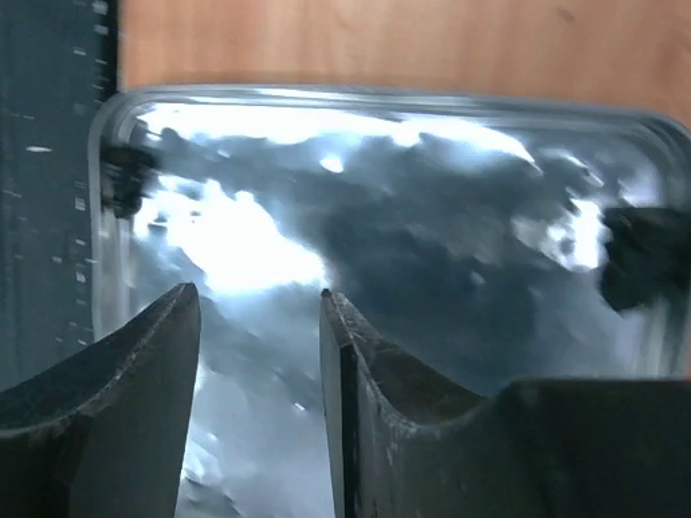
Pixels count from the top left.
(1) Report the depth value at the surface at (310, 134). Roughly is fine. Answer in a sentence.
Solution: The depth is 7 inches.
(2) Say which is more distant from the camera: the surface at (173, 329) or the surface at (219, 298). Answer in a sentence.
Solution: The surface at (219, 298) sits farther back.
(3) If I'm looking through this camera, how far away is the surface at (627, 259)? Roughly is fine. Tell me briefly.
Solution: Approximately 7 inches.
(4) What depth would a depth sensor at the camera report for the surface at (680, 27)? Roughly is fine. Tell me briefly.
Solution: 6 inches or so.
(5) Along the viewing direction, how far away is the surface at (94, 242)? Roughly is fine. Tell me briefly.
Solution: About 8 inches from the camera.
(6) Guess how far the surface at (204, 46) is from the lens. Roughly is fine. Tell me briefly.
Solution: 7 inches from the camera.
